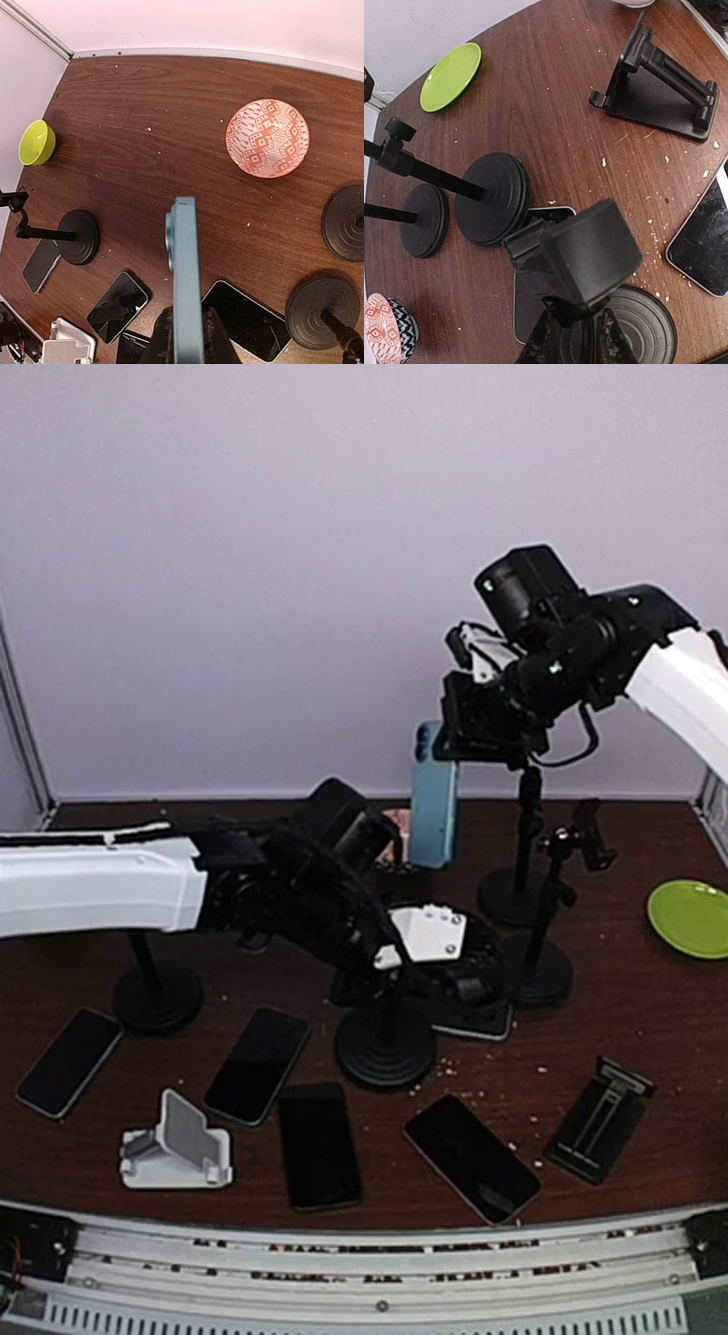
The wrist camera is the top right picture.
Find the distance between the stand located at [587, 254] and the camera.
2.7 inches

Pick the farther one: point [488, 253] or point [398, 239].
Point [398, 239]

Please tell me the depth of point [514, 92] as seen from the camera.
13.7 inches

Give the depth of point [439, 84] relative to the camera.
17.4 inches

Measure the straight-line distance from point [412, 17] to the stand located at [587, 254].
24.1 inches

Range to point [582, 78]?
11.9 inches

